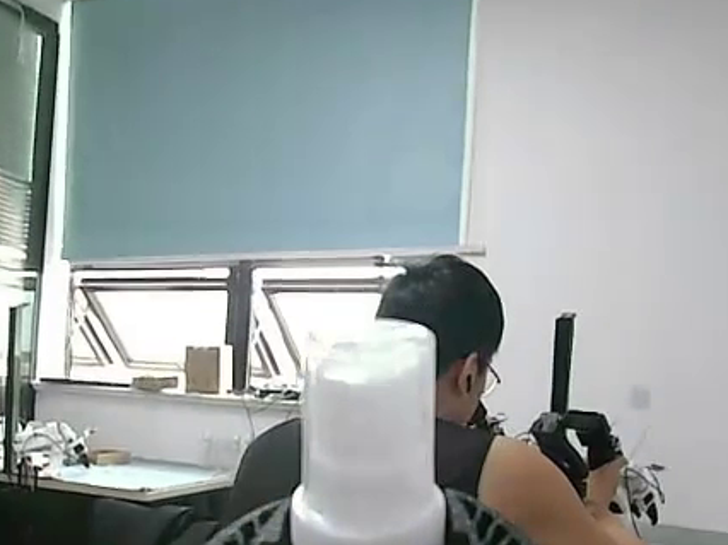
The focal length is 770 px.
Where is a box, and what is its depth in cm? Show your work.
Pixel: (207, 366)
Edges: (208, 347), (208, 393)
Size in pixels = 393 - 347 = 46 px
Physical size ≈ 16.4 cm
Distance from the camera = focal length · physical size / size in pixels = 770 · 16.4 / 46 = 274.5 cm
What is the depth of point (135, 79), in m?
2.845
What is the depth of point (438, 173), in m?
2.266
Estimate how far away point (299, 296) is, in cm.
256.9
